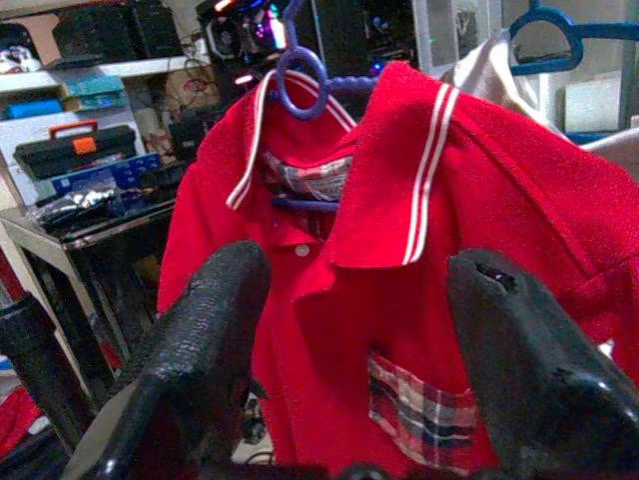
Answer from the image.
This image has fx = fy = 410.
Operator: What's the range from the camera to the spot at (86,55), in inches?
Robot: approx. 39.5 in
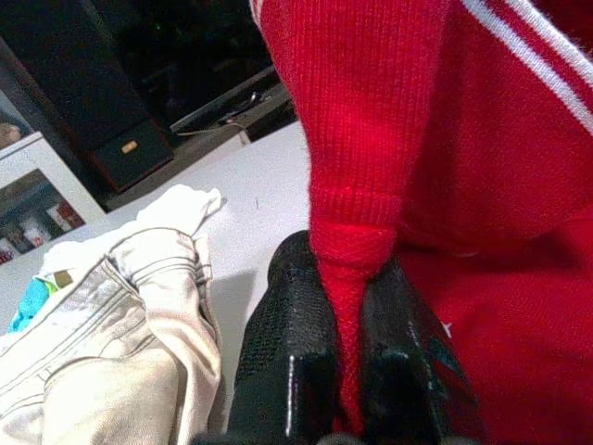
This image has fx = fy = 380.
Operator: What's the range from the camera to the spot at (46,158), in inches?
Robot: approx. 41.1 in
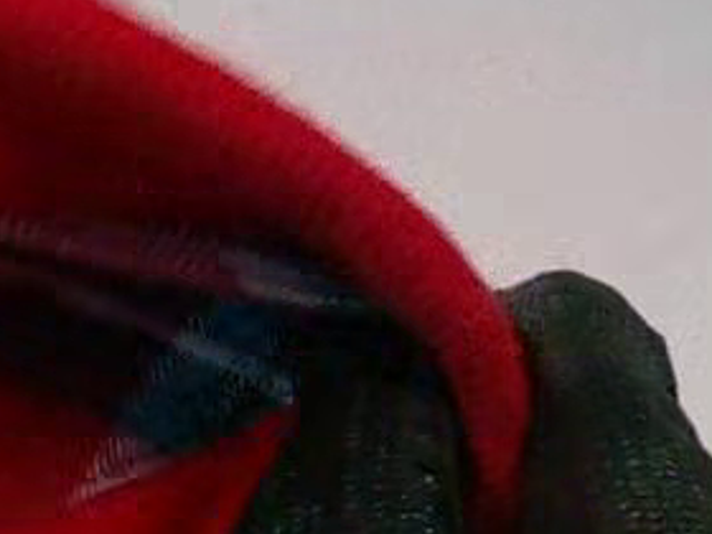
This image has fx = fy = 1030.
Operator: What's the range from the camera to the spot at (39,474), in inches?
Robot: approx. 4.7 in
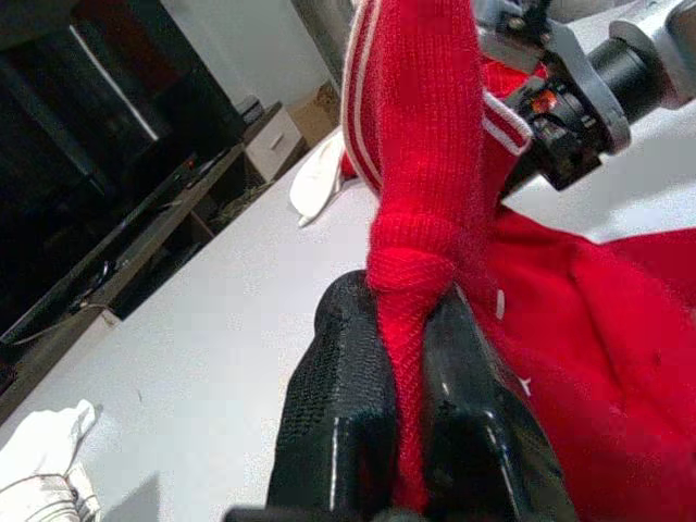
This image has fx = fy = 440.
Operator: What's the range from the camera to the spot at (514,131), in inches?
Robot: approx. 5.0 in
